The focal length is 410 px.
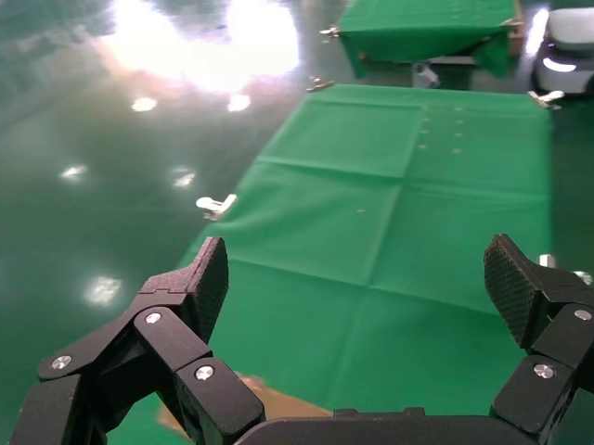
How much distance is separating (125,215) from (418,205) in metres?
0.560

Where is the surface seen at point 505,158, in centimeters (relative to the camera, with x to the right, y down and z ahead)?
(41.5, -12.7, 77.2)

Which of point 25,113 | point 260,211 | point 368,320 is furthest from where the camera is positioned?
point 25,113

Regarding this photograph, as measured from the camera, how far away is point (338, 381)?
1.739 ft

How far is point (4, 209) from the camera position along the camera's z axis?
87.1cm

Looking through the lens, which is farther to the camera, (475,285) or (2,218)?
(2,218)

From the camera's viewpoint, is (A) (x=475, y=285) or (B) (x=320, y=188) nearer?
(A) (x=475, y=285)

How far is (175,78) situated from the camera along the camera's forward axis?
122.2 cm

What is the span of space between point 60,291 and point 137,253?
13.3cm

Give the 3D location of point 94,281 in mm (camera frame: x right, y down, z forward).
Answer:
(-341, 100, 709)

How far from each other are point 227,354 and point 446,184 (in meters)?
0.492

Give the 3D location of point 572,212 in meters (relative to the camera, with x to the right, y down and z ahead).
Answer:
(0.506, -0.018, 0.700)

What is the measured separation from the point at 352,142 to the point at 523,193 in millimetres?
361

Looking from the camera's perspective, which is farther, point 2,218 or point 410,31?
point 410,31

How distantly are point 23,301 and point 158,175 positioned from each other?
1.105 feet

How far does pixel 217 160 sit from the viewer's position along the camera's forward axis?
0.904 metres

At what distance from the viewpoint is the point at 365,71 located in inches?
49.16

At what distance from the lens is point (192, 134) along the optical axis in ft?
3.239

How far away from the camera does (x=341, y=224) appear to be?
71.5cm

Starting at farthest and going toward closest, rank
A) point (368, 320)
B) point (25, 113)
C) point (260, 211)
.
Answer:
point (25, 113) > point (260, 211) > point (368, 320)

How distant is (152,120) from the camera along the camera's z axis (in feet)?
3.473

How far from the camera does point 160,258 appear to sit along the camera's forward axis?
729mm

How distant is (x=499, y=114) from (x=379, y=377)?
0.667m
